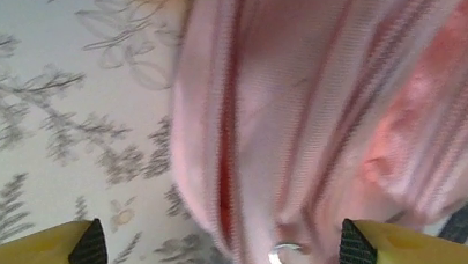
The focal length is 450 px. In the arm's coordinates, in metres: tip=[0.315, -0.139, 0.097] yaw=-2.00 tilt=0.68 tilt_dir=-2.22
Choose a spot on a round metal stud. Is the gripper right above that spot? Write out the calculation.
Round metal stud: at (288, 261)
Going straight down, the gripper lands at: (68, 75)
Gap right in the picture ≈ 0.040 m
Gap up in the picture ≈ -0.060 m
Picture right, in the arm's axes = (cos(yaw), sin(yaw)) = (cos(-2.00), sin(-2.00)) = (-0.416, -0.909)
Picture up, in the arm's axes = (-sin(yaw), cos(yaw)) = (0.909, -0.416)
Move = gap right × picture right + gap up × picture up = 0.040 × (-0.416, -0.909) + (-0.060) × (0.909, -0.416) = (-0.071, -0.011) m
Target = tip + move = (0.315, -0.139) + (-0.071, -0.011) = (0.244, -0.150) m
Length of the move = √((-0.071)² + (-0.011)²) = 0.072 m
Lined up (within 0.02 m)? 0.072 ≥ 0.02, so no
